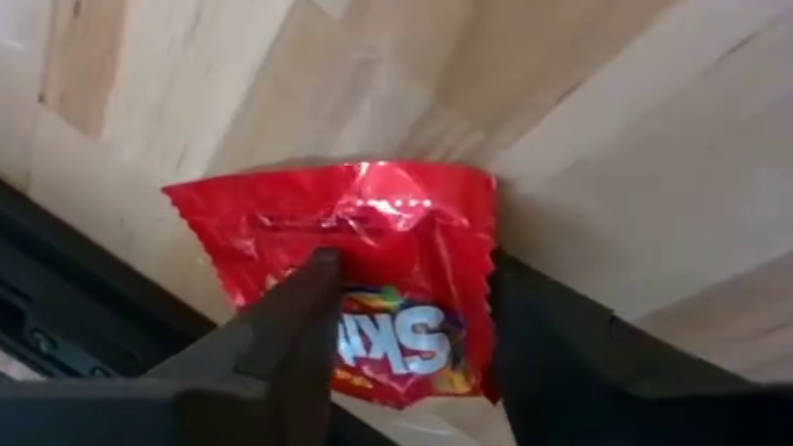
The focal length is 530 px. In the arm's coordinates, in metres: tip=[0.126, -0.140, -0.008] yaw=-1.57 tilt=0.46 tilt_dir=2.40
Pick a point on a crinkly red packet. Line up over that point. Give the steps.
Crinkly red packet: at (366, 289)
Going straight down, the gripper lands at: (410, 269)
Error right in the image ~ -0.007 m
Error up in the image ~ -0.001 m
Image right, in the arm's axes = (cos(yaw), sin(yaw)) = (cos(-1.57), sin(-1.57)) = (0.001, -1.000)
Image up, in the arm's axes = (-sin(yaw), cos(yaw)) = (1.000, 0.001)
Move = error right * image right + error up * image up = -0.007 * (0.001, -1.000) + (-0.001) * (1.000, 0.001) = (-0.001, 0.007) m
Target = tip + move = (0.126, -0.140) + (-0.001, 0.007) = (0.125, -0.133) m
Distance to move = sqrt((-0.001)**2 + 0.007**2) = 0.007 m
Lined up to begin with (within 0.02 m)? 0.007 < 0.02, so yes
